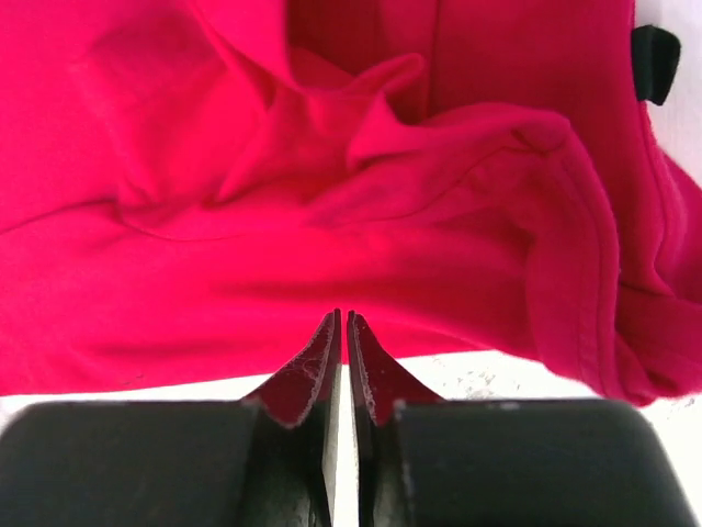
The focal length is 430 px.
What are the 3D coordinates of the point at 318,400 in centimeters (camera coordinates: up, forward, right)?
(-2.4, 7.7, -0.5)

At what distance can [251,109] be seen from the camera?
16.6cm

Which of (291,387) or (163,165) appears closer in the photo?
(291,387)

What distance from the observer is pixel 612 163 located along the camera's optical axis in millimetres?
129

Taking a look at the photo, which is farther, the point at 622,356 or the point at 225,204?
the point at 225,204

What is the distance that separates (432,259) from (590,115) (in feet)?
0.229

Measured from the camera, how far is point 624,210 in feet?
0.431

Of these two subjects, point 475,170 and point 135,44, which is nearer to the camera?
point 475,170

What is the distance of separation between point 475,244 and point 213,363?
15.5cm

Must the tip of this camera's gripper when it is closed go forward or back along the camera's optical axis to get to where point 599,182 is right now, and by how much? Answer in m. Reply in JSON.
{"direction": "back", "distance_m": 0.021}

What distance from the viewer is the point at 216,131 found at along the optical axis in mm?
177

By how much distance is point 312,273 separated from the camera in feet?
0.610

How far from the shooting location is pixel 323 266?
183 mm

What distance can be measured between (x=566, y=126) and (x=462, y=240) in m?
0.050

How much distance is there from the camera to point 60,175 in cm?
22.1

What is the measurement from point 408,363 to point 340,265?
0.055 metres

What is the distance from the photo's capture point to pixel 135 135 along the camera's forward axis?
0.185 meters

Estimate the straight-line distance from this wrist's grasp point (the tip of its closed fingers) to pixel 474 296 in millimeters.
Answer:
52

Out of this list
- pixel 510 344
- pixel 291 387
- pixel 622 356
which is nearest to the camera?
pixel 291 387

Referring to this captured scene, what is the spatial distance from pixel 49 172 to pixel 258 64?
5.72 inches

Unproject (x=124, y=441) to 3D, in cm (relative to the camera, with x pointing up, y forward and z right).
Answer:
(-1.3, 3.2, -1.7)

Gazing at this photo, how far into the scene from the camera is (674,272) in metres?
0.134

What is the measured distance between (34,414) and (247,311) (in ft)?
0.562

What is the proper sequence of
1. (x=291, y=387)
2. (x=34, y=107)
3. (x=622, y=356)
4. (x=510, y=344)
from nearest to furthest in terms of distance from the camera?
1. (x=291, y=387)
2. (x=622, y=356)
3. (x=510, y=344)
4. (x=34, y=107)

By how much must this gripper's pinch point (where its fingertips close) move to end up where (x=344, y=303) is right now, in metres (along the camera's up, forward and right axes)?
(0.004, 0.034, 0.000)

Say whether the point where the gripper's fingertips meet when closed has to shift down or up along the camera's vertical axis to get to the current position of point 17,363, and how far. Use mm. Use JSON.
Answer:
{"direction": "down", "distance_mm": 55}

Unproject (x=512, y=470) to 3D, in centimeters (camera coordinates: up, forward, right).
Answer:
(-1.5, 3.1, 1.2)
